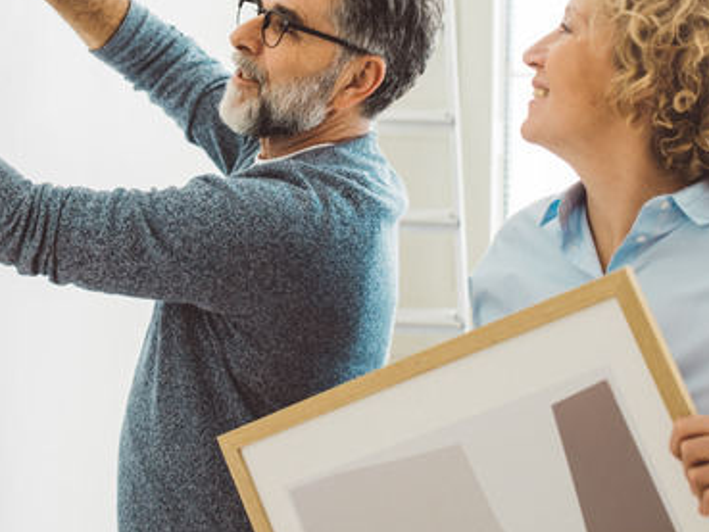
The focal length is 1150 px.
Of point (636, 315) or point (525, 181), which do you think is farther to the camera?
point (525, 181)

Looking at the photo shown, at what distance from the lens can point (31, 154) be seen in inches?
70.8

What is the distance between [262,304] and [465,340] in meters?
0.44

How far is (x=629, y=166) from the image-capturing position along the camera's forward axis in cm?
130

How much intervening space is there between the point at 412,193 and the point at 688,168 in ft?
7.26

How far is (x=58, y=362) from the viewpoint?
6.45 ft

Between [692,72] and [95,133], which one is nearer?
[692,72]

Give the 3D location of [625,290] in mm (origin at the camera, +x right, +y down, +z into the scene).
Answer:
(234, 21, 1011)

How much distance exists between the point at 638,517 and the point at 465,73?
250cm

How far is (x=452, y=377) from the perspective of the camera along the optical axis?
1.08 metres

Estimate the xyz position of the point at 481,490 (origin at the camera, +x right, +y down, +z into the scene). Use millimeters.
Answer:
(117, 209, 1084)

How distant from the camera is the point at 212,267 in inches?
53.3

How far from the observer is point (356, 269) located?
1.51m

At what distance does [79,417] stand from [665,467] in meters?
1.31

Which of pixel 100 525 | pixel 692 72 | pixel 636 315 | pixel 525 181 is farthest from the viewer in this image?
pixel 525 181

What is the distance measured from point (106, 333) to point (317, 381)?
0.76 meters

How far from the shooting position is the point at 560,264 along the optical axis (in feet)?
4.48

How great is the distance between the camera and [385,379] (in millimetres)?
1089

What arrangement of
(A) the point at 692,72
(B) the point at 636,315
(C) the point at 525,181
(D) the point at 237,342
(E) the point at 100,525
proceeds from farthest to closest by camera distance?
1. (C) the point at 525,181
2. (E) the point at 100,525
3. (D) the point at 237,342
4. (A) the point at 692,72
5. (B) the point at 636,315

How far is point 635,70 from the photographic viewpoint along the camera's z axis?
48.2 inches

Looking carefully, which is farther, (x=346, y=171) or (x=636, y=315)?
(x=346, y=171)

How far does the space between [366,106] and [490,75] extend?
5.92 feet

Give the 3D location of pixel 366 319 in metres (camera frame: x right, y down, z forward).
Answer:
(0.02, 0.07, 1.57)
